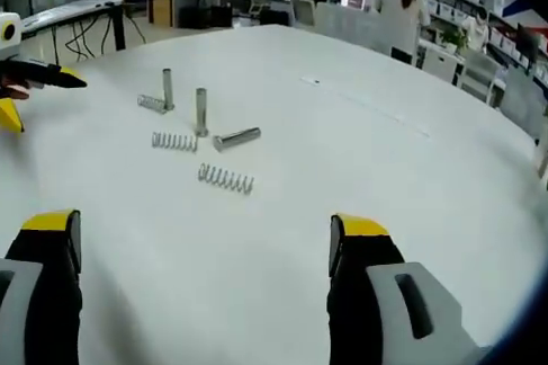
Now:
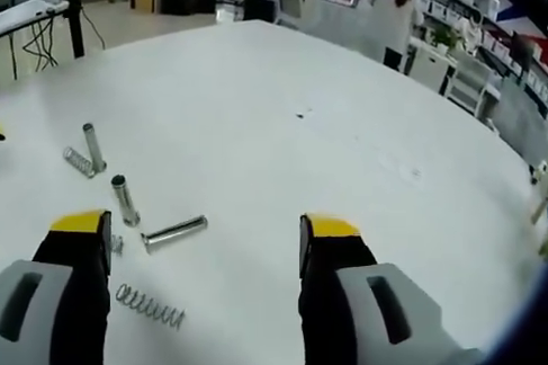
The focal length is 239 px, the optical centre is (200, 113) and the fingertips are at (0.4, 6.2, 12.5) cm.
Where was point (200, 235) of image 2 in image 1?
[256, 141]
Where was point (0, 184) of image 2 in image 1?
[76, 124]
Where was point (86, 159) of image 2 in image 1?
[159, 99]
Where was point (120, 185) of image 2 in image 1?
[202, 93]
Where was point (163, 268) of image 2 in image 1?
[232, 158]
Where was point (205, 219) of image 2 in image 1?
[259, 130]
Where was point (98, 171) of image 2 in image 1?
[168, 110]
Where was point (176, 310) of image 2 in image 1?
[246, 181]
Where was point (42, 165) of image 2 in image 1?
[114, 111]
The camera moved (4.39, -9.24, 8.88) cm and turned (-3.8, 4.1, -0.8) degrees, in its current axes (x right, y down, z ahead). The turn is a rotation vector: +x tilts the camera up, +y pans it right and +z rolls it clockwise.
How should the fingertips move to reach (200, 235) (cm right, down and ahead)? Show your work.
Same point in image 1: (256, 141)
Lens distortion: too large to triangulate
Depth by eye ≈ 19.1 cm
Right of the camera ≈ 0.0 cm
Down from the camera ≈ 10.7 cm
Offset = (right, down, depth) - fingertips = (0.0, 10.7, 19.1) - (0.4, 6.2, 12.5) = (-0.4, 4.5, 6.6) cm
Would closing now pinch that exact spot? no
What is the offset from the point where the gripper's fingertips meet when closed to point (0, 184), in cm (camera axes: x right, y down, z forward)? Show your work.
Same point in image 1: (76, 124)
Lens distortion: too large to triangulate
Depth by eye ≈ 20.3 cm
Right of the camera ≈ -24.2 cm
Down from the camera ≈ 8.5 cm
Offset = (right, down, depth) - fingertips = (-24.2, 8.5, 20.3) - (0.4, 6.2, 12.5) = (-24.6, 2.3, 7.8) cm
Would closing now pinch that exact spot? no
